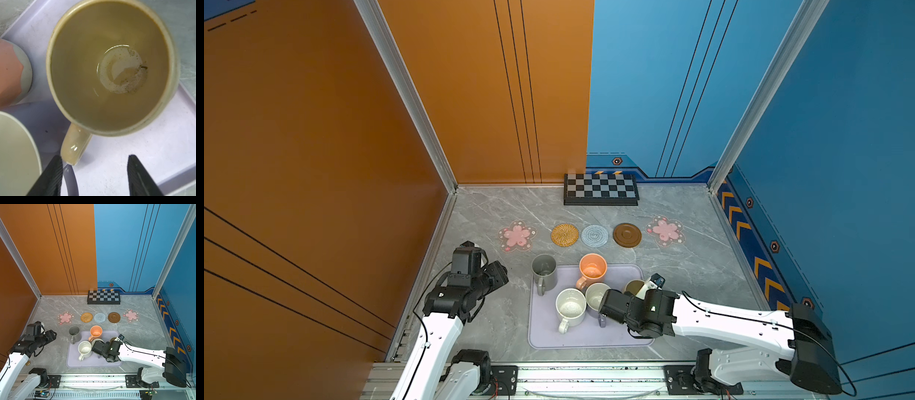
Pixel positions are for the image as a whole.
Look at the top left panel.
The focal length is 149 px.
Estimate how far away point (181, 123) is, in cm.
16.2
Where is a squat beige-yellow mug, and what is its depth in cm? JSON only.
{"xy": [110, 64], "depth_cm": 17.7}
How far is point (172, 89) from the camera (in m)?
0.09
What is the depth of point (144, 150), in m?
0.17
